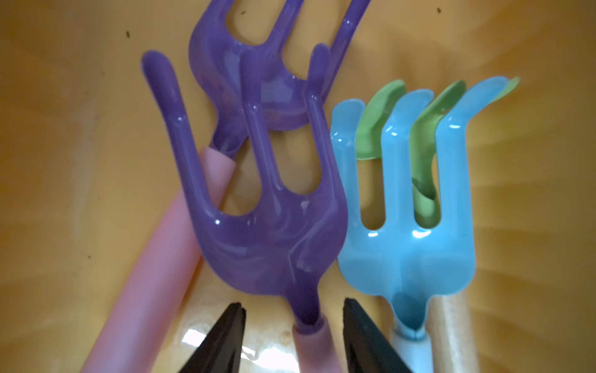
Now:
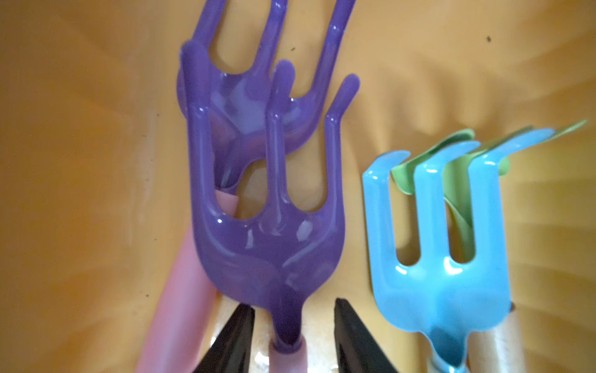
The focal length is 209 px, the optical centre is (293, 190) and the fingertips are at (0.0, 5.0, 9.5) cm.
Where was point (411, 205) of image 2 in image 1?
[375, 167]
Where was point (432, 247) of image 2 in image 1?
[398, 213]
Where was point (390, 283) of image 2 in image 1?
[355, 248]
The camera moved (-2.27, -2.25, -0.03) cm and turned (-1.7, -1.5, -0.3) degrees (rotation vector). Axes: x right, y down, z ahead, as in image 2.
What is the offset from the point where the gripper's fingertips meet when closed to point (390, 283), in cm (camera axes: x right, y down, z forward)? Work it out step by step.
Same point in image 1: (355, 248)
Lens distortion: small
Corrected for the turn = (355, 248) rotated by (1.7, 1.5, 0.3) degrees = (360, 242)
Parallax in y = 242 - 283 = -41 px
Pixels from centre = 242 - 190 = 52 px
Depth = (focal length · move down - pixels from centre · move ahead) / parallax = (209 · (-2.25) - 52 · (-0.03)) / (-41) = (-470.25 - (-1.56)) / (-41) = -468.69 / (-41) = 11.4 cm
Right of the camera ≈ 5.3 cm
Down from the camera ≈ 4.8 cm
From the fingertips = (right, down, depth) - fingertips = (5.3, 4.8, 11.4) - (0.0, 5.0, 9.5) = (5.3, -0.2, 1.9) cm
Between the fingers? no
